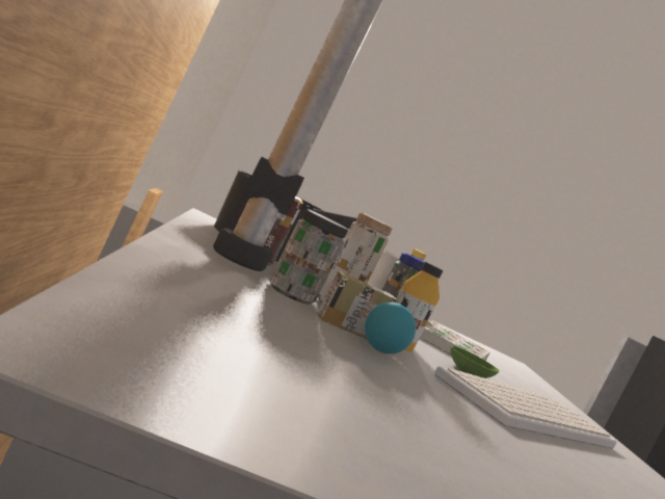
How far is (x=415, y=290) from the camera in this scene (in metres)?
0.932

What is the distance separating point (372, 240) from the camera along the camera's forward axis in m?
0.962

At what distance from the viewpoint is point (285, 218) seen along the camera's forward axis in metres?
1.075

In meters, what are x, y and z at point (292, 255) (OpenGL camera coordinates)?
(-0.055, -0.008, -0.907)

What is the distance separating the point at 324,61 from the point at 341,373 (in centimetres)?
50.0

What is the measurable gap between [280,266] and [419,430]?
0.387m

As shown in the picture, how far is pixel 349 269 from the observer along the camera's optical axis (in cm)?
96.6

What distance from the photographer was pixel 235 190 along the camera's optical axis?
3.959ft

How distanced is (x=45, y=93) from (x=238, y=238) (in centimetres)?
35.6

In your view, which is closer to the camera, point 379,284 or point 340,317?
point 340,317

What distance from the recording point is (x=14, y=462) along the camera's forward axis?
1525mm

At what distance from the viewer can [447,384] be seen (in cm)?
84.7

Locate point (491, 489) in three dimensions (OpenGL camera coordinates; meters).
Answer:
(0.131, -0.197, -0.528)

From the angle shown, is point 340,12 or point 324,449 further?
point 340,12

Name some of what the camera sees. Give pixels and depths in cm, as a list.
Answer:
- jar [308, 258]: 90.0 cm
- box [351, 304]: 87.0 cm
- keyboard [525, 409]: 83.8 cm

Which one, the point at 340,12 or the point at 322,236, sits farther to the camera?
the point at 340,12

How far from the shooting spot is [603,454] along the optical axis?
2.886 ft

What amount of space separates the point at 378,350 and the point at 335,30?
0.469m
